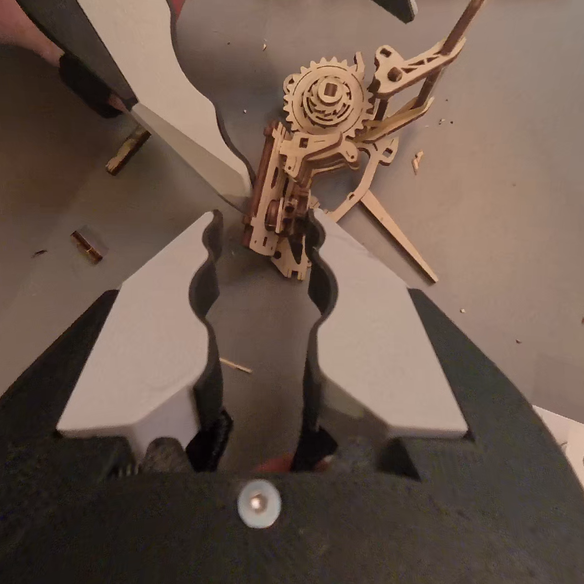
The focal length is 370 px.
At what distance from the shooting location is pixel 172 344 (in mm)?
78

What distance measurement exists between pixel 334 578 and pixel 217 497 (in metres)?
0.02

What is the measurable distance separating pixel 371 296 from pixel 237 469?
0.305ft

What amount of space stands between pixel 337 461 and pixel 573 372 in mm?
141

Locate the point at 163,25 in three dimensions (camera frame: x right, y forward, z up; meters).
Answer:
(-0.041, 0.105, 0.085)

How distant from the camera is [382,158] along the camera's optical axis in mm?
160

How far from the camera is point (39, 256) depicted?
0.16 m

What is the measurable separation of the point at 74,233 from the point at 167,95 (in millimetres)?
84

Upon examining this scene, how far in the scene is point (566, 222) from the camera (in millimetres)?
173

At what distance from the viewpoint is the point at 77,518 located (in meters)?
0.05

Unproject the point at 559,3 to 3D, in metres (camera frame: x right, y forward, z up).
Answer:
(0.150, 0.202, 0.164)

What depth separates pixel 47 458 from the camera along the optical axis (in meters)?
0.06

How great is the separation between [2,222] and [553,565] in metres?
0.21

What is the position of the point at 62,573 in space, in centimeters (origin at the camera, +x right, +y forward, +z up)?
(-2.7, 4.5, -3.2)

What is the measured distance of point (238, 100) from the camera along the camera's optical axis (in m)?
0.18

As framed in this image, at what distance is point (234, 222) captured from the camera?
168 millimetres

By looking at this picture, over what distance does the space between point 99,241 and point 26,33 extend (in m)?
0.09

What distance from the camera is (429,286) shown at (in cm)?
16.5
